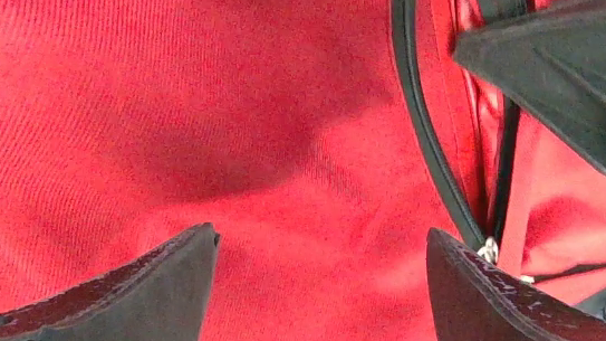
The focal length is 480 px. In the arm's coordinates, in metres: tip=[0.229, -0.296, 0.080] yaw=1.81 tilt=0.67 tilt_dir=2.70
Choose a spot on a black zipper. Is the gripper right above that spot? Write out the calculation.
Black zipper: at (413, 76)
Spot straight below the gripper: (286, 202)
Offset right in the picture ≈ 0.055 m
Offset up in the picture ≈ 0.040 m
Picture right, in the arm's axes = (cos(yaw), sin(yaw)) = (cos(1.81), sin(1.81)) = (-0.237, 0.972)
Picture up, in the arm's axes = (-sin(yaw), cos(yaw)) = (-0.972, -0.237)
Move = offset right · picture right + offset up · picture up = 0.055 · (-0.237, 0.972) + 0.040 · (-0.972, -0.237) = (-0.052, 0.044) m
Goal = tip + move = (0.229, -0.296) + (-0.052, 0.044) = (0.177, -0.252) m
Length of the move = √((-0.052)² + 0.044²) = 0.068 m
Lined up (within 0.02 m)? 0.068 ≥ 0.02, so no
